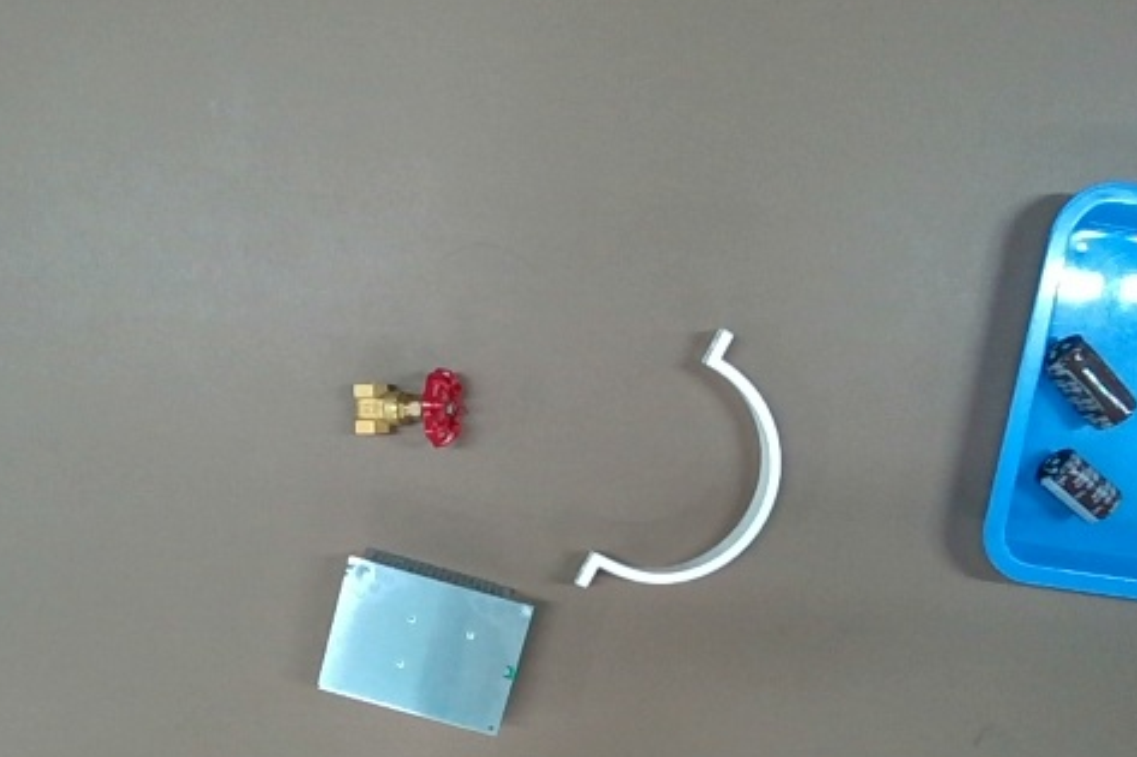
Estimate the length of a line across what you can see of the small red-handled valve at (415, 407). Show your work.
Real span ≈ 7.2 cm
Edges: (356, 407), (462, 407)
Apparent span = 462 − 356 = 106 px
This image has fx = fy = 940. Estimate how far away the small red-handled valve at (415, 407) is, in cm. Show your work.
Distance from the camera = focal length × real span ÷ apparent span = 940 × 7.2 ÷ 106 = 63.8 cm
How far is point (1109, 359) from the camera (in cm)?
62.9
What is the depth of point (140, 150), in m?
0.62
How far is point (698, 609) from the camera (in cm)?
66.7
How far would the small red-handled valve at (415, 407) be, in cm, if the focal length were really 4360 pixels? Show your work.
Distance from the camera = focal length × real span ÷ apparent span = 4360 × 7.2 ÷ 106 = 296.2 cm
